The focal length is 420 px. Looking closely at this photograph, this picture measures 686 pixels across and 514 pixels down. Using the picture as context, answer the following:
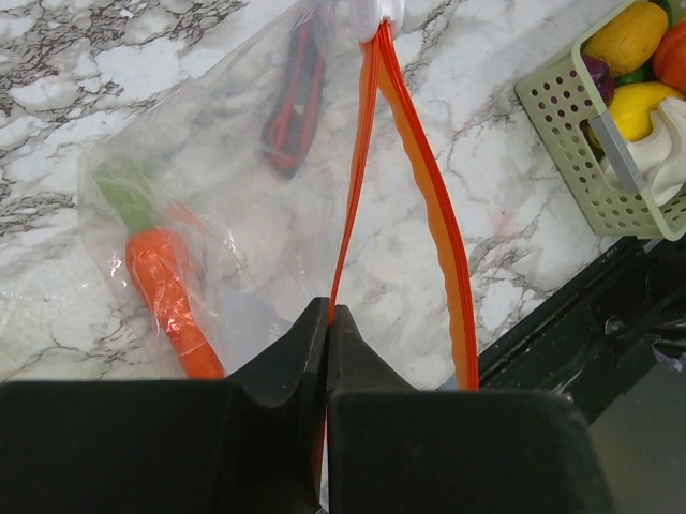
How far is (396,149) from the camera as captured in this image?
1.260 ft

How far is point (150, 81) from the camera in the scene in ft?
1.03

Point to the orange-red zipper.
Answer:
[429, 182]

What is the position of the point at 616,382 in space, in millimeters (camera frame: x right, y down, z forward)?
(309, 138, 474)

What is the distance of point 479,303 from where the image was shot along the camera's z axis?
0.41 metres

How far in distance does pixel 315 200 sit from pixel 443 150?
0.14 metres

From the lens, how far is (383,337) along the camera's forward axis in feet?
1.24

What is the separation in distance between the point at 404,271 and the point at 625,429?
1.114 feet

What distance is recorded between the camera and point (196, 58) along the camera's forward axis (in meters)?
0.33

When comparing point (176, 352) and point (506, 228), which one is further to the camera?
point (506, 228)

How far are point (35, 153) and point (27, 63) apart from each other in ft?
0.20

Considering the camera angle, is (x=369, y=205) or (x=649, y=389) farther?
(x=649, y=389)

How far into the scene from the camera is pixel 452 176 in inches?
15.92

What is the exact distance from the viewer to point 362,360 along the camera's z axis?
0.09 meters

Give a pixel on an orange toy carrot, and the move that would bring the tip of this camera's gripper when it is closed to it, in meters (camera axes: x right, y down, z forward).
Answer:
(166, 301), offset (-0.122, 0.009, 0.151)

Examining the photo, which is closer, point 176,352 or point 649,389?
point 176,352

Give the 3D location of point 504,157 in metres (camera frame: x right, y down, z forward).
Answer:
(0.161, -0.106, 0.426)

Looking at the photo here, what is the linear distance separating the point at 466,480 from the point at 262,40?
1.246 feet

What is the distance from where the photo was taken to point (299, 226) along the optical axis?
0.35m
